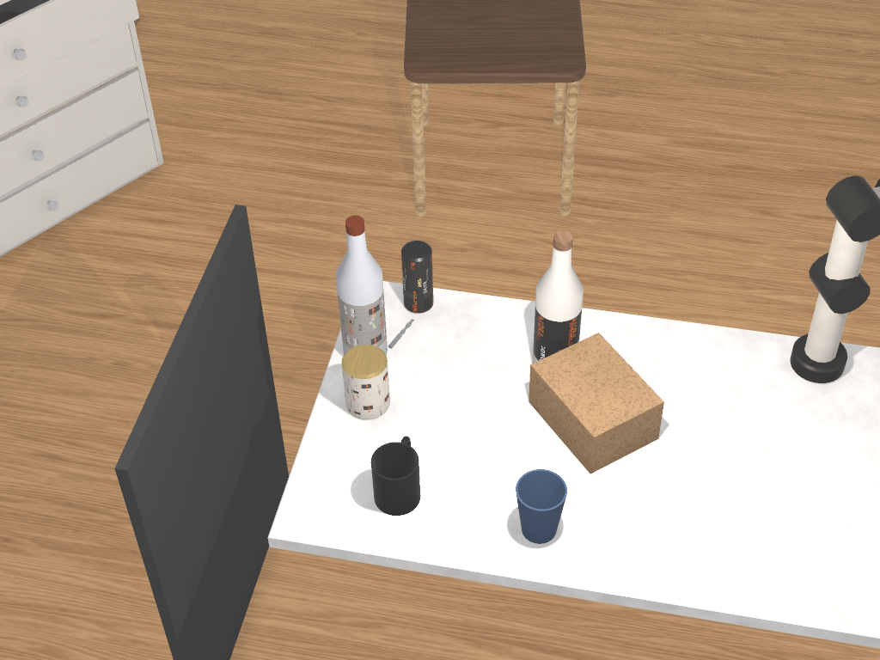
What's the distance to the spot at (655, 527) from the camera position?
7.0 ft or so.

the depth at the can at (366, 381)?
It's 7.3 ft away.

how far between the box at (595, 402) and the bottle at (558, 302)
Best guess: 0.6 ft.

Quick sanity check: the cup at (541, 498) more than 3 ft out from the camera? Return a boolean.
True

